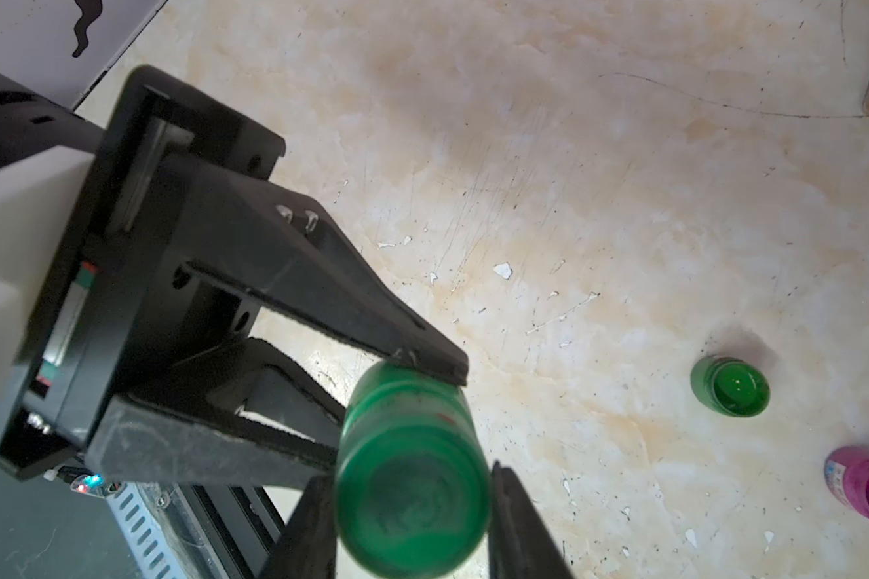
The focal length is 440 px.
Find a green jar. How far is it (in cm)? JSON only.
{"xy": [410, 475], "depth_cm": 8.7}
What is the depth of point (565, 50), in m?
0.352
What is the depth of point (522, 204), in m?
0.344
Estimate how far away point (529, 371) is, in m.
0.325
